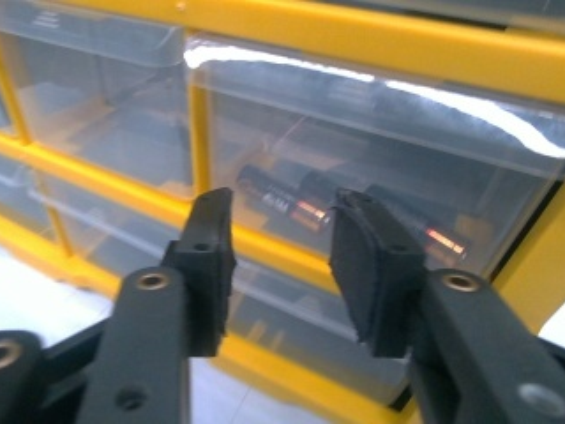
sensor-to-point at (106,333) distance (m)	0.06
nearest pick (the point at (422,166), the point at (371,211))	point at (371,211)
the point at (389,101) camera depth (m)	0.11
